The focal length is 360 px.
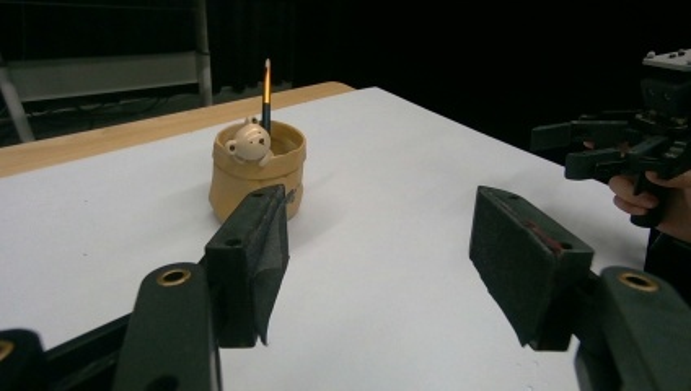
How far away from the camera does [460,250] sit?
349mm

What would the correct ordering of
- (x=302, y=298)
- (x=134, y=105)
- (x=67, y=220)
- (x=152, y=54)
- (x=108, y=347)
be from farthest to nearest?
(x=134, y=105) > (x=152, y=54) > (x=67, y=220) > (x=302, y=298) > (x=108, y=347)

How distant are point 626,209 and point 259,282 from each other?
1.364 feet

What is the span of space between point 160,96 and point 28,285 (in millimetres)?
2107

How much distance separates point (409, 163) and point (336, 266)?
22.1cm

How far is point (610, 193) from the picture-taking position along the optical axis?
1.618 feet

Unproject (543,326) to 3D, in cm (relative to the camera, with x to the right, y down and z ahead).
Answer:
(4.1, 2.7, 7.2)

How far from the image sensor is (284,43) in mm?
2368

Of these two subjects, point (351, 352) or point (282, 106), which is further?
point (282, 106)

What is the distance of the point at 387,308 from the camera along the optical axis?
275 millimetres

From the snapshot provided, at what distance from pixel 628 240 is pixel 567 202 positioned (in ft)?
0.249

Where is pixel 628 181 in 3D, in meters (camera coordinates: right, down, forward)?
(0.276, -0.014, 0.344)

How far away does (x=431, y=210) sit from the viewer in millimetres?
394

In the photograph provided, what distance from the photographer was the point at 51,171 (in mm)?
344

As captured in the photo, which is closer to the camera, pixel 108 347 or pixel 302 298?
pixel 108 347

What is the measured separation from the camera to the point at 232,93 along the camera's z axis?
2.274 meters

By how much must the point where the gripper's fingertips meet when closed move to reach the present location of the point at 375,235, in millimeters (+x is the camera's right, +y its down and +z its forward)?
(19, 31, 232)

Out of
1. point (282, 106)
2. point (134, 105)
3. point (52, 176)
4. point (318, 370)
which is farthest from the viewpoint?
point (134, 105)

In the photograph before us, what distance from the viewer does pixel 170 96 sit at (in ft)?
6.794

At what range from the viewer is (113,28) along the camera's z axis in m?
1.431

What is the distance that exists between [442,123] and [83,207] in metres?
0.516

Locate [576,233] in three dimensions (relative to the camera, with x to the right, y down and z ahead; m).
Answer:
(0.264, 0.043, 0.403)

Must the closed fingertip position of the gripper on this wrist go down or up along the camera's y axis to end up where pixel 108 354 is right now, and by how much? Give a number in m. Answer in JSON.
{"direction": "down", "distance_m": 0.020}

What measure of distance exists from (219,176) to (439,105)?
2.760 feet

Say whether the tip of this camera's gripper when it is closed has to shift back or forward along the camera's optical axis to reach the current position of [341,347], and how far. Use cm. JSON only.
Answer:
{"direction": "forward", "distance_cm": 12.9}

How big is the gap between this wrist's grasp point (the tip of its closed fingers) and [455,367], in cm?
18.3

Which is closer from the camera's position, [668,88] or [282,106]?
[668,88]
